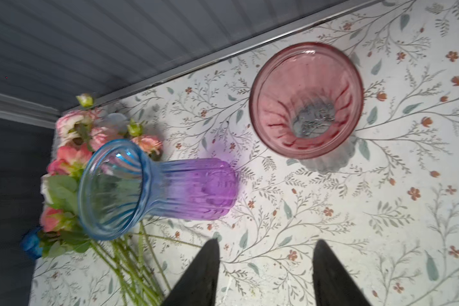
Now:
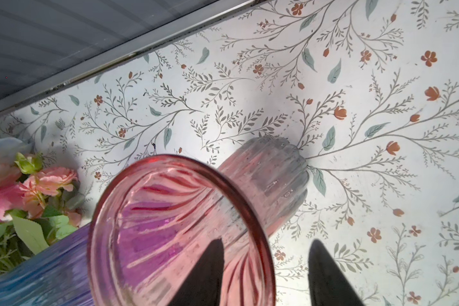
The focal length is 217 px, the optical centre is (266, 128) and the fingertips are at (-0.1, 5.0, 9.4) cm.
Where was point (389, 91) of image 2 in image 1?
[421, 80]
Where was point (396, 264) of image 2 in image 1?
[435, 220]
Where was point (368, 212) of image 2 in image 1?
[407, 173]
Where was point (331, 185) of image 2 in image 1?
[375, 152]
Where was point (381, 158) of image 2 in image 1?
[417, 130]
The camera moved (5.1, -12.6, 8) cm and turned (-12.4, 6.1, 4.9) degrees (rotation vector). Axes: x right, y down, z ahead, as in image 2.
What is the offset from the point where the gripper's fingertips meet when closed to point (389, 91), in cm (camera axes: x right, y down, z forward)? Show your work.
Same point in image 1: (421, 80)
Lens distortion: small
Without the rotation = (421, 80) rotated by (12.4, -6.1, -4.9) degrees = (392, 20)
Disparity in y = 20 − 91 = -71 px
Pixels from centre = 20 − 128 = -108 px
Depth = (focal length × move down − pixels from centre × move ahead) / disparity = (217 × (-12.6) − (-108) × 8) / (-71) = (-2734.2 − (-864)) / (-71) = -1870.2 / (-71) = 26.3 cm
Right of the camera ≈ 15.0 cm
Down from the camera ≈ -4.2 cm
From the fingertips = (right, down, depth) − fingertips = (15.0, -4.2, 26.3) − (-0.1, 5.0, 9.4) = (15.1, -9.2, 16.9) cm
Would closing now pinch that exact spot? no
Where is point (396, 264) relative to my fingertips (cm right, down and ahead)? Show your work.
Same point in image 1: (435, 220)
Lens distortion: small
Without the rotation = (435, 220) rotated by (12.4, -6.1, -4.9) degrees = (397, 152)
Disparity in y = 152 − 264 = -112 px
Pixels from centre = 152 − 128 = 24 px
Depth = (focal length × move down − pixels from centre × move ahead) / disparity = (217 × (-12.6) − 24 × 8) / (-112) = (-2734.2 − 192) / (-112) = -2926.2 / (-112) = 26.1 cm
Right of the camera ≈ 15.8 cm
Down from the camera ≈ 15.4 cm
From the fingertips = (right, down, depth) − fingertips = (15.8, 15.4, 26.1) − (-0.1, 5.0, 9.4) = (15.9, 10.4, 16.7) cm
Would closing now pinch that exact spot? no
